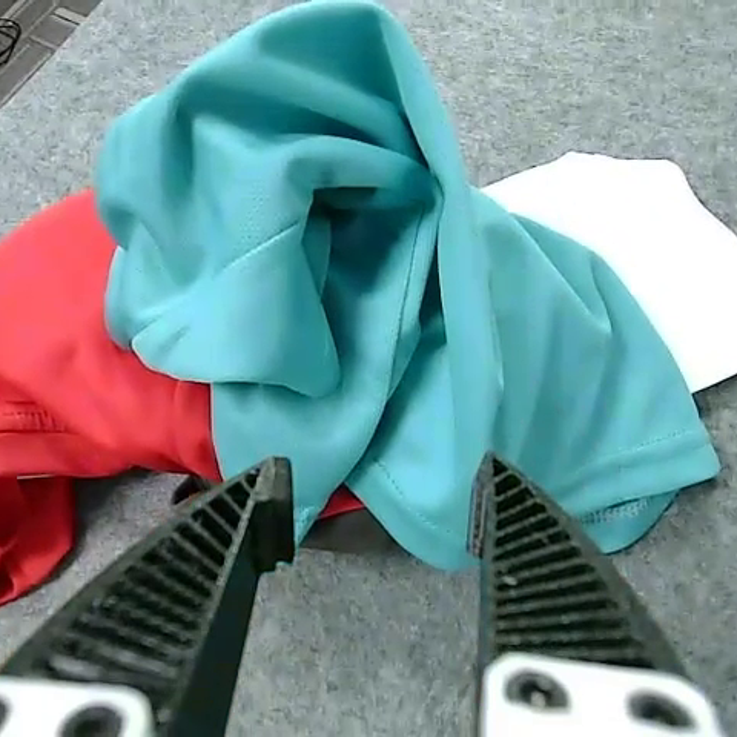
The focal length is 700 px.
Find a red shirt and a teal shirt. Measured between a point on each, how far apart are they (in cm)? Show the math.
Red shirt: at (9, 398), depth ≈ 27.6 cm
Teal shirt: at (386, 329), depth ≈ 20.1 cm
Difference across the image ≈ 14.3 cm
Depth difference = 27.6 - 20.1 = 7.5 cm
Distance = √(difference across the image² + depth difference²) = √(14.3² + 7.5²) = 16.1 cm
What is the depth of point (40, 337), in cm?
26.5
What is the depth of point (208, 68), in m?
0.178
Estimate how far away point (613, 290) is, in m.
0.232
